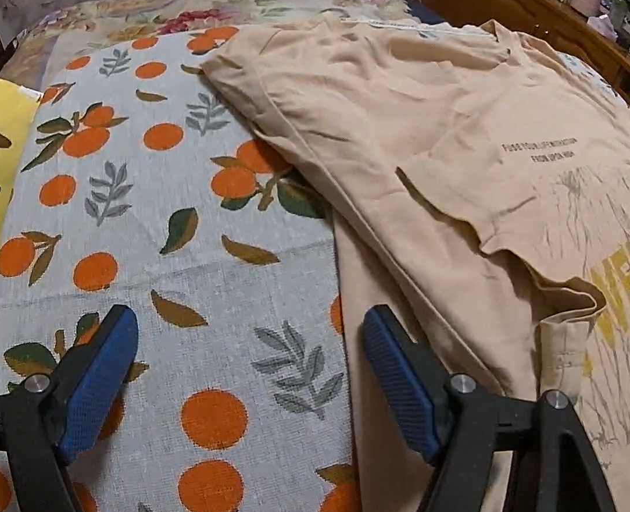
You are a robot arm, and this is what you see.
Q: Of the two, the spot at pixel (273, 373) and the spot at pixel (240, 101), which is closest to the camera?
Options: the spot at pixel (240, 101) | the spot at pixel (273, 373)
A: the spot at pixel (273, 373)
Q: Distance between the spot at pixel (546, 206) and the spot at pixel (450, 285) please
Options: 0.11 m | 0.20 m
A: 0.11 m
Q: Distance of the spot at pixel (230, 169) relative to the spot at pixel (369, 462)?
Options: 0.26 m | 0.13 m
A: 0.13 m
